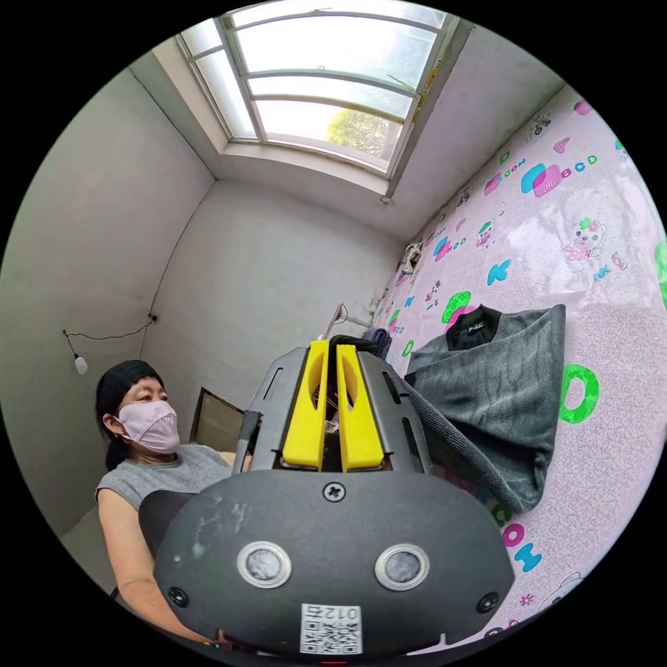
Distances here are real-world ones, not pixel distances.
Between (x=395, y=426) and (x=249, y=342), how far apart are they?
1.81m

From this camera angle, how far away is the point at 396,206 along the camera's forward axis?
4.033ft

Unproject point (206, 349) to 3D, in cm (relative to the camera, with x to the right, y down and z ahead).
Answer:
(-124.1, 9.7, 169.8)

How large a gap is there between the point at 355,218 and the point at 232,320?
4.903ft

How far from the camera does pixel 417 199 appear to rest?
3.439 ft

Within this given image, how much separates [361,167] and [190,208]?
1759mm

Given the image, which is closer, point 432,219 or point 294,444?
point 294,444

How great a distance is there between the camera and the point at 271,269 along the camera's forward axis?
64.93 inches

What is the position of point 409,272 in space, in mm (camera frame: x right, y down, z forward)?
(507, -444, 1176)

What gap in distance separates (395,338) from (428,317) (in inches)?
10.53

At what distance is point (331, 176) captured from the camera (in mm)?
1174

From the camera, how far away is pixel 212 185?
5.005 feet

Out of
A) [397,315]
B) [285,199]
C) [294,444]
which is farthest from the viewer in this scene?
[285,199]

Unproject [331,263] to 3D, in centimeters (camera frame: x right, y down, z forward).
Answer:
(-0.8, -67.9, 166.2)

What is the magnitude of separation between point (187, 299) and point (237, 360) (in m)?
0.83

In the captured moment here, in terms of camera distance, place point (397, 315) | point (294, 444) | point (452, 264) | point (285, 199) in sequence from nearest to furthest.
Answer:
1. point (294, 444)
2. point (452, 264)
3. point (397, 315)
4. point (285, 199)

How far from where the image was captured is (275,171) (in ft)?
4.23

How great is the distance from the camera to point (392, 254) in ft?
5.47

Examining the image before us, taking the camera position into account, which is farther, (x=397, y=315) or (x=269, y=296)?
(x=269, y=296)

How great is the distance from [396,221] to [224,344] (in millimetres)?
1897

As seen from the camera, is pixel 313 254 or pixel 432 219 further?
pixel 313 254

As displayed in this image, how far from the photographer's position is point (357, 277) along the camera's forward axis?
5.508 feet

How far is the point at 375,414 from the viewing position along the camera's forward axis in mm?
73
